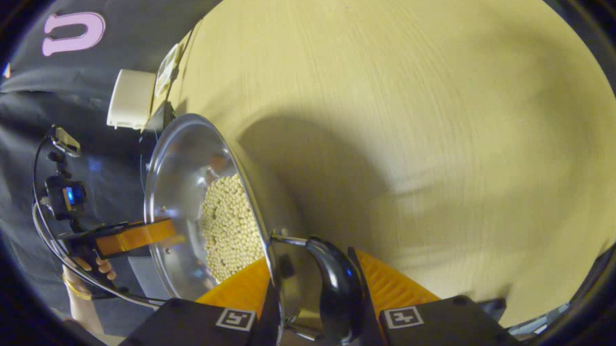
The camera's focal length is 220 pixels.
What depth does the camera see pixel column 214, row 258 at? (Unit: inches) 9.8 in
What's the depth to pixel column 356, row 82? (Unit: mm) 155 mm
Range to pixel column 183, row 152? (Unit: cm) 22.8 cm
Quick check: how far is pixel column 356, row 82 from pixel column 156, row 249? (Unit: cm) 34.7 cm
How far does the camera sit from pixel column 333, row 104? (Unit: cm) 16.8 cm
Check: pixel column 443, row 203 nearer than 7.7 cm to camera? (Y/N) N
